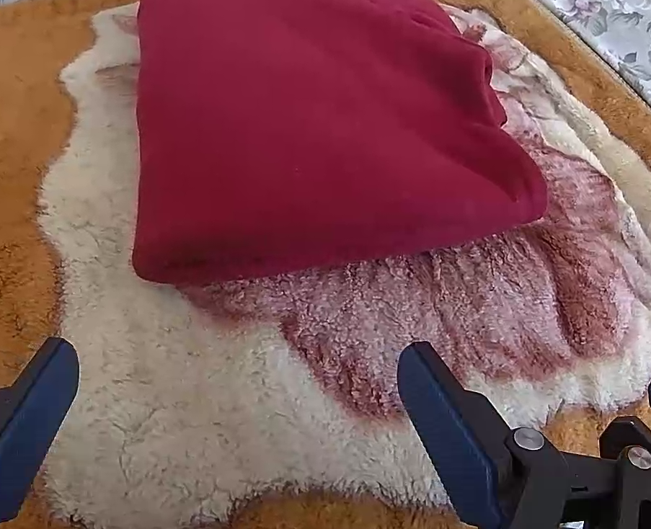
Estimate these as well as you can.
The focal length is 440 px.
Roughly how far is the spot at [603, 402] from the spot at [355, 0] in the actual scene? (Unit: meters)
roughly 0.248 m
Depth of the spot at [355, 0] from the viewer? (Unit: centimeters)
22.4 cm from the camera.
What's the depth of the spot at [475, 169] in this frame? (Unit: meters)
It's 0.178 m away.
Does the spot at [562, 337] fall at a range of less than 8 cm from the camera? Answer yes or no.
No
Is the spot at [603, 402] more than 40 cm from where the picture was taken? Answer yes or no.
No
